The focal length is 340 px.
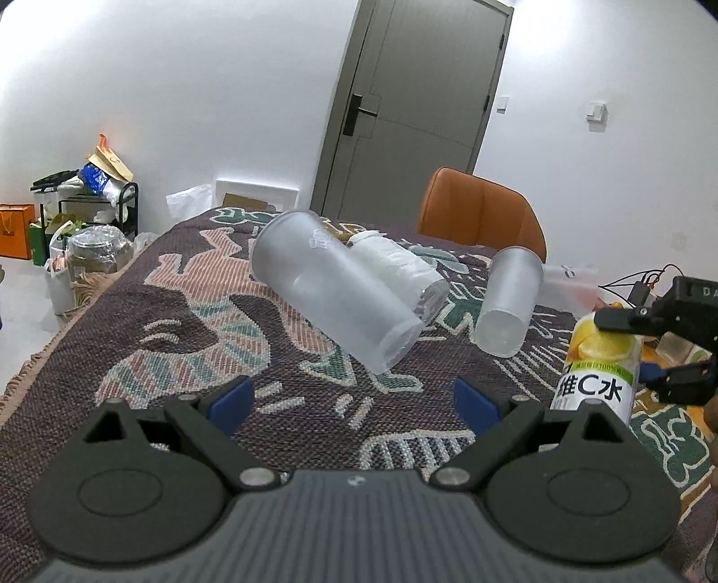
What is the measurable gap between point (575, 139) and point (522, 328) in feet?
4.015

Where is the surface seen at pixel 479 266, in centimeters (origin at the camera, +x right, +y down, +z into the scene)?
(21.2, -5.8, 54.5)

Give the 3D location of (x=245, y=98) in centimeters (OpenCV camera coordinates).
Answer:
(-54.8, -99.5, 137.2)

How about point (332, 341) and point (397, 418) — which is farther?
point (332, 341)

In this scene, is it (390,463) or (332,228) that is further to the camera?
(332,228)

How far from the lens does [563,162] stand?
3.580ft

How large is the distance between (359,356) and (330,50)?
1677 millimetres

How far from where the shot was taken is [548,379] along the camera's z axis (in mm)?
298

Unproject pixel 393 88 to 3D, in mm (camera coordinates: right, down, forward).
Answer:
(193, -1096, 1476)

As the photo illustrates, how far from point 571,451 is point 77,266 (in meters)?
1.386

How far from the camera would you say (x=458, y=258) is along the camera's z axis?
54.3cm

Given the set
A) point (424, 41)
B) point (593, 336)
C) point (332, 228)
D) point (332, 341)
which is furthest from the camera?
point (424, 41)

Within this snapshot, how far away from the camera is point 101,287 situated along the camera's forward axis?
0.867 ft

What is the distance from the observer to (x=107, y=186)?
1238 mm

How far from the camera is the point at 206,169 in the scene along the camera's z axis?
1.510 metres

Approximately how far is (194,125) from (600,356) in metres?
1.802

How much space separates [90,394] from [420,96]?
6.072 ft

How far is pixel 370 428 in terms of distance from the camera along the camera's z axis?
0.204 m

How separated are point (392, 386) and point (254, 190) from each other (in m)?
1.599

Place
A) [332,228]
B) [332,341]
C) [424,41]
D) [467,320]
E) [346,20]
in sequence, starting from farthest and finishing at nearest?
[424,41]
[346,20]
[332,228]
[467,320]
[332,341]

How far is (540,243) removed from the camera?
91.3 cm

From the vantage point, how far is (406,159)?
66.38 inches
